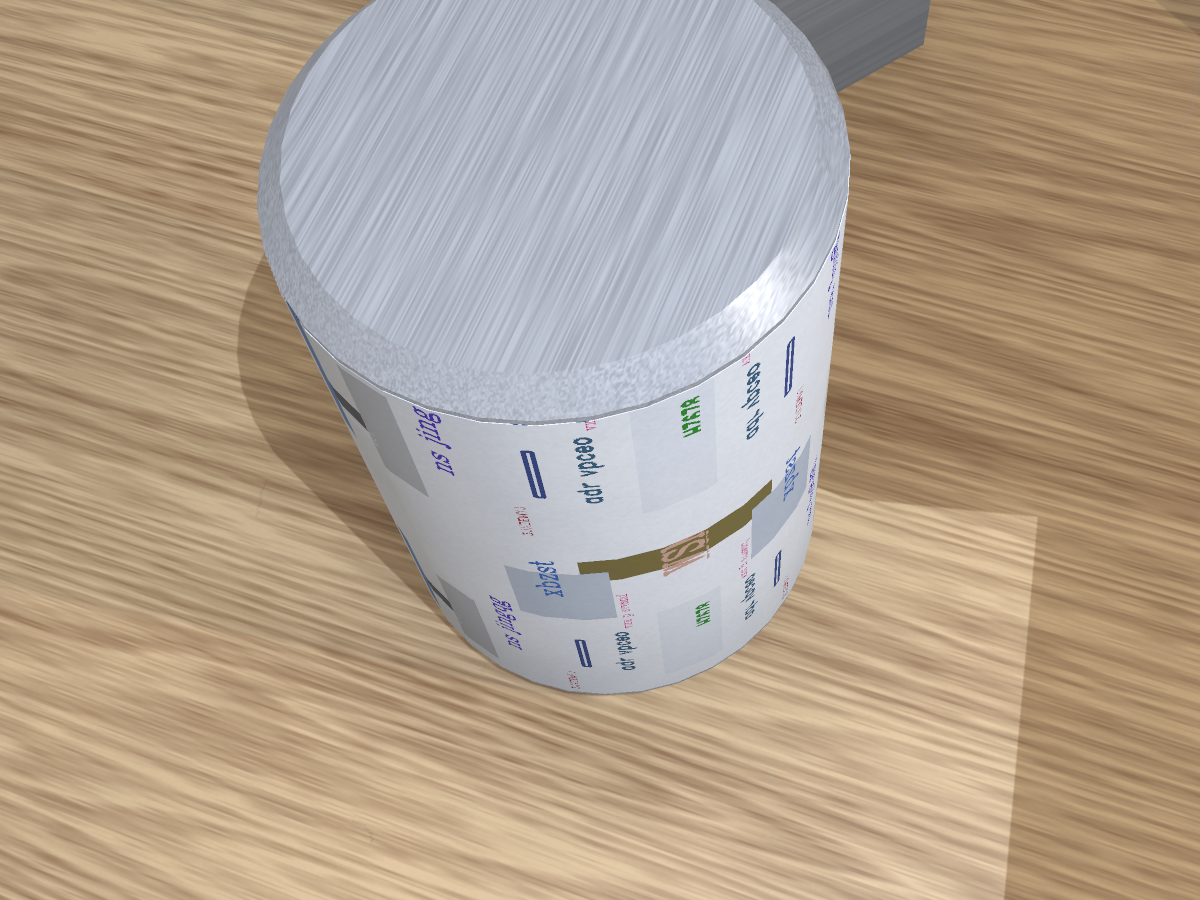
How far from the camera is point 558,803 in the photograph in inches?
10.17

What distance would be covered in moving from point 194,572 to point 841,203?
15.6cm

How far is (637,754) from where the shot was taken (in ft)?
0.86

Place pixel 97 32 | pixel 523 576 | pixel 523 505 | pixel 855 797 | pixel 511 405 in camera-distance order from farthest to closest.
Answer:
1. pixel 97 32
2. pixel 855 797
3. pixel 523 576
4. pixel 523 505
5. pixel 511 405

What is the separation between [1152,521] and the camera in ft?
0.89

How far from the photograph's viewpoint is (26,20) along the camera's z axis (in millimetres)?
351

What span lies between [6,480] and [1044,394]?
0.660 feet

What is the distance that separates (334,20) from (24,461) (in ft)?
0.40

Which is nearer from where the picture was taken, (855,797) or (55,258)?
(855,797)

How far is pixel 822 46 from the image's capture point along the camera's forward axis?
30.4 centimetres

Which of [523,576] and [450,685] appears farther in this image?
[450,685]

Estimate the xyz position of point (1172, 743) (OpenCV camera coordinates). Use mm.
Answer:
(96, 49, 254)

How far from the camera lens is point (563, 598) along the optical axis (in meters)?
0.22

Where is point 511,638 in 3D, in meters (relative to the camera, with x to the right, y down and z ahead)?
(-0.014, 0.031, 0.245)

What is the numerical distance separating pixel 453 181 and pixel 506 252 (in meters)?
0.01

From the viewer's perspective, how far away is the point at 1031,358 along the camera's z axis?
289 millimetres

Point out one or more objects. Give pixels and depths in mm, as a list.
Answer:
- can [574,310]: 173 mm

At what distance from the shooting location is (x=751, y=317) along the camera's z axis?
17.3 cm
